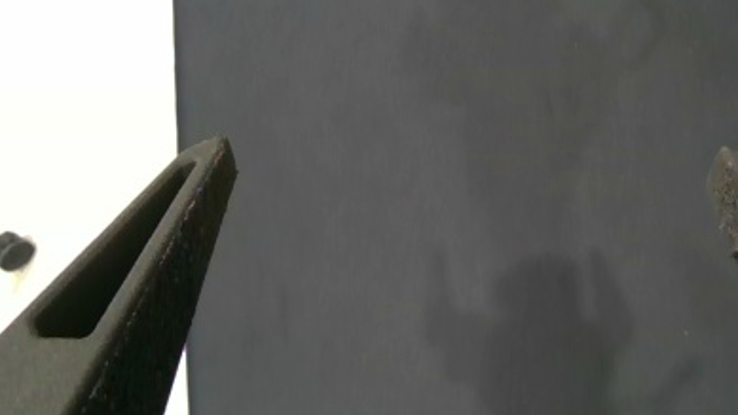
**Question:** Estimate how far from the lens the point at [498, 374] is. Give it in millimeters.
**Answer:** Roughly 429 mm.

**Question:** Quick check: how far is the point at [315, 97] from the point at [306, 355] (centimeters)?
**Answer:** Roughly 19.4 cm.

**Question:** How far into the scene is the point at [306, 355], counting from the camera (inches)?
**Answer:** Roughly 18.4 in.

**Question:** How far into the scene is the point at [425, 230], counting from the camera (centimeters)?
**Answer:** Roughly 44.5 cm.

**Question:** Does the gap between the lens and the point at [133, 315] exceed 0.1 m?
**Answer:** Nope.

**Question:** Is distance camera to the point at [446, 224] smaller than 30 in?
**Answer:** Yep.

